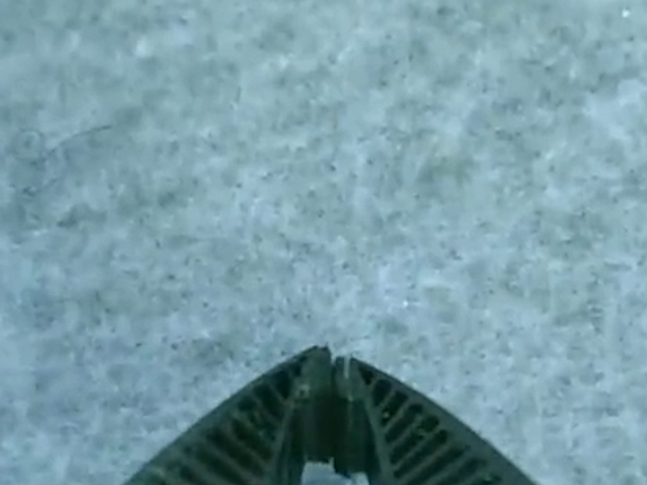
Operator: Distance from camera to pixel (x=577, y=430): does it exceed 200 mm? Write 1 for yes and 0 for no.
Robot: 0
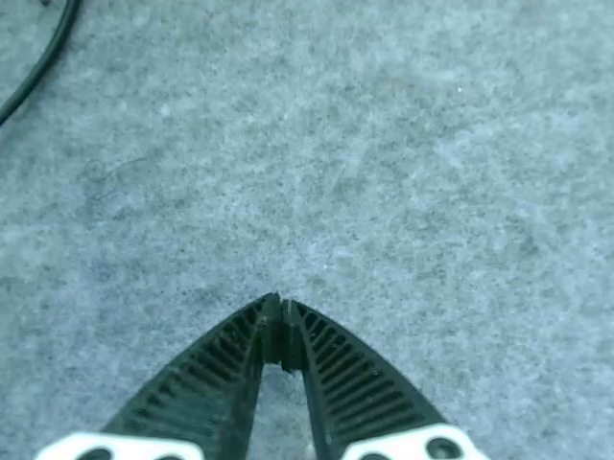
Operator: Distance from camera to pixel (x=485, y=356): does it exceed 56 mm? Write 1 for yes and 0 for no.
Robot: 1
